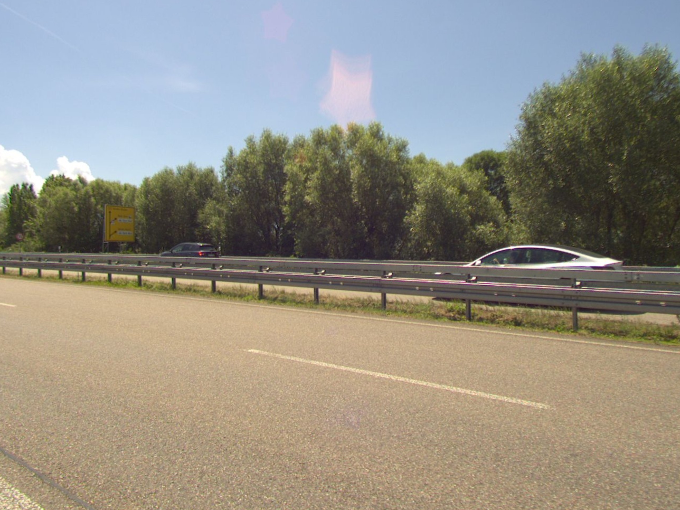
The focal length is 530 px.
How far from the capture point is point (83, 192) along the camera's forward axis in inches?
2278

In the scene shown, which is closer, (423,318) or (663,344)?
(663,344)

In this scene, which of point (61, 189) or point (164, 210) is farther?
point (61, 189)

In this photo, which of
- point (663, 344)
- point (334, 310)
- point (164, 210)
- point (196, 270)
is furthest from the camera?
point (164, 210)

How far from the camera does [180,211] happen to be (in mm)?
47113

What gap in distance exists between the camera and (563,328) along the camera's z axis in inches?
357

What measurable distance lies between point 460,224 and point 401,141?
787 centimetres

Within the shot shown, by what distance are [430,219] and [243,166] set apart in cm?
1592

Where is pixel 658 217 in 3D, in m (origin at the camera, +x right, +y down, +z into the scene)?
(16.28, -1.87, 28.00)

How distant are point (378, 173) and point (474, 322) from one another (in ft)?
71.4

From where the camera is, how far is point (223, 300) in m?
13.7

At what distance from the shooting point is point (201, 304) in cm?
1283

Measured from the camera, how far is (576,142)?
25449 millimetres

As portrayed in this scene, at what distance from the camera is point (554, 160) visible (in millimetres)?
26743

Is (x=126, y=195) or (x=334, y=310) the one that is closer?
(x=334, y=310)

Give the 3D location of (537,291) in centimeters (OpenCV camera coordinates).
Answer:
(351, 63, 965)

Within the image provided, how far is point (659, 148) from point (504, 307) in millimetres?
17552

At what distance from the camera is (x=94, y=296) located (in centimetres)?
1464

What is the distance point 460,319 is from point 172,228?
44227 mm

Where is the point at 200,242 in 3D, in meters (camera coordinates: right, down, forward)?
(-12.64, -1.08, 47.04)

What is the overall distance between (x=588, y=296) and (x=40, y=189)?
245 ft

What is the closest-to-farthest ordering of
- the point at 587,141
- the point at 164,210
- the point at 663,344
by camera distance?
the point at 663,344, the point at 587,141, the point at 164,210

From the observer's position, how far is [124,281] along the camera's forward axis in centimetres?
1992
